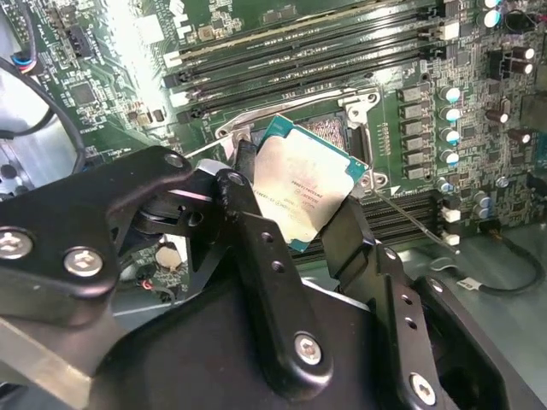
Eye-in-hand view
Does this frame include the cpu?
Yes
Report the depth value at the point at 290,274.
Approx. 7.9 cm
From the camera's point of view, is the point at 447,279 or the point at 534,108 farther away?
The point at 447,279
